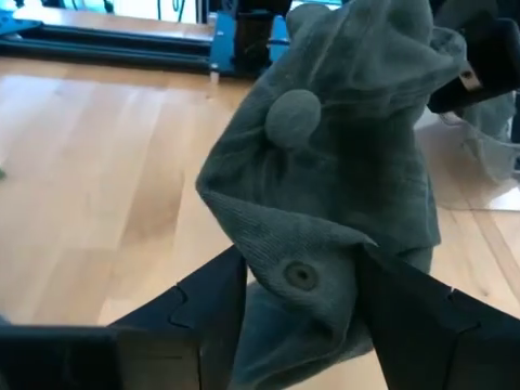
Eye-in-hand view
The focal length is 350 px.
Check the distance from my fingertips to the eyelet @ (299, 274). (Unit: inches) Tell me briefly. The eyelet @ (299, 274) is located 0.5 inches from the end effector's fingertips.
